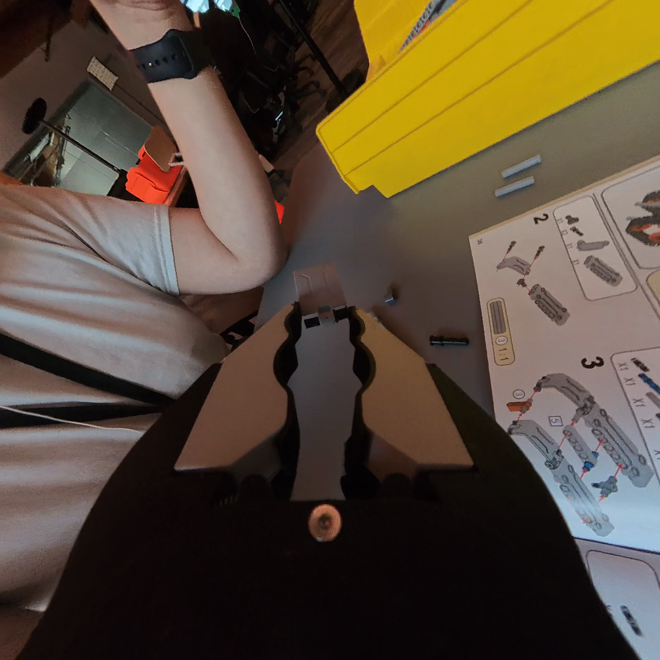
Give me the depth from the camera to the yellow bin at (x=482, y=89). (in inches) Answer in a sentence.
It's 7.5 inches away.
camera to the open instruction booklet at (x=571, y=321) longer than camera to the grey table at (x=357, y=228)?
no
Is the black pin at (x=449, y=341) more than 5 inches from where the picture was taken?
yes
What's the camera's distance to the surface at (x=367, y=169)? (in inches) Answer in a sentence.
The depth is 10.3 inches.
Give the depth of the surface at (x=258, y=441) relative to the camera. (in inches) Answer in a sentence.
Its depth is about 2.7 inches.
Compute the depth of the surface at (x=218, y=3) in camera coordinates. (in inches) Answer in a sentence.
The depth is 153.3 inches.
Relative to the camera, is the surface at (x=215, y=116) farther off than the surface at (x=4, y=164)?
no
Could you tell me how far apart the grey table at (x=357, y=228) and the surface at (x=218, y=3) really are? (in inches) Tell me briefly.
Somewhere around 234.2 inches.
